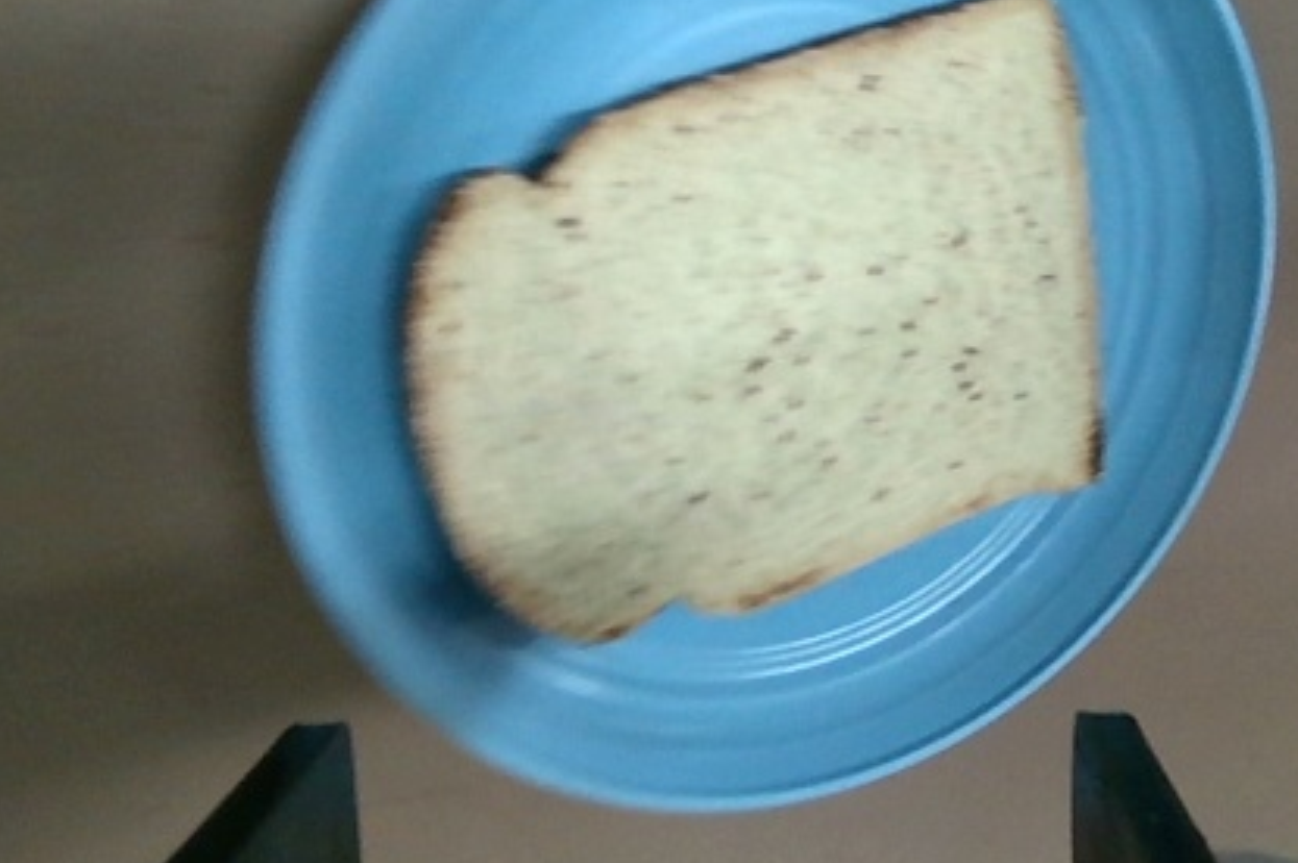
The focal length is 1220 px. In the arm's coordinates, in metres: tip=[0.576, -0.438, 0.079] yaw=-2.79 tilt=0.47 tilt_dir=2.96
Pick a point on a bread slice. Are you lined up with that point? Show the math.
Bread slice: at (764, 317)
Where the gripper would land: (597, 529)
Gap right in the image ≈ 0.034 m
Gap up in the image ≈ 0.034 m
Image right, in the arm's axes = (cos(yaw), sin(yaw)) = (cos(-2.79), sin(-2.79)) = (-0.939, -0.344)
Image up, in the arm's axes = (-sin(yaw), cos(yaw)) = (0.344, -0.939)
Move = gap right × image right + gap up × image up = 0.034 × (-0.939, -0.344) + 0.034 × (0.344, -0.939) = (-0.020, -0.044) m
New position = tip + move = (0.576, -0.438) + (-0.020, -0.044) = (0.556, -0.482) m
Distance to move = √((-0.020)² + (-0.044)²) = 0.048 m
Lined up (within 0.02 m)? 0.048 ≥ 0.02, so no
